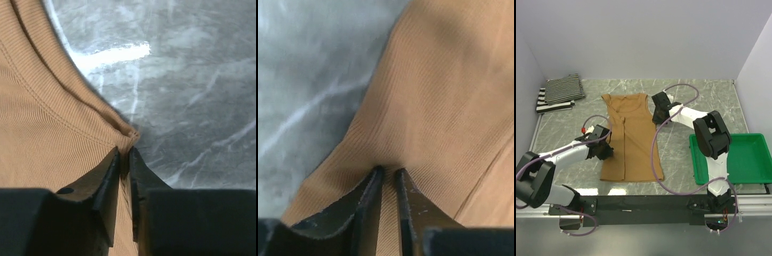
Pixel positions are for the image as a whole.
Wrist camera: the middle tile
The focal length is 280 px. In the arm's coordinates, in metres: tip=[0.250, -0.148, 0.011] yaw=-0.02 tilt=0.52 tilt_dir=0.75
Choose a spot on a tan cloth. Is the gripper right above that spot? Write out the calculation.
Tan cloth: pixel (478, 95)
Going straight down, the gripper lands at: (387, 173)
Gap right in the picture ≈ 0.051 m
Gap up in the picture ≈ 0.037 m
Picture right, in the arm's axes = (cos(yaw), sin(yaw)) = (cos(-0.02), sin(-0.02)) = (1.000, -0.020)
Picture up, in the arm's axes = (-sin(yaw), cos(yaw)) = (0.020, 1.000)
Move = gap right × picture right + gap up × picture up = 0.051 × (1.000, -0.020) + 0.037 × (0.020, 1.000) = (0.052, 0.036) m
Goal = tip + move = (0.250, -0.148) + (0.052, 0.036) = (0.302, -0.112) m
Length of the move = √(0.052² + 0.036²) = 0.063 m
Lined up (within 0.02 m)? 0.063 ≥ 0.02, so no
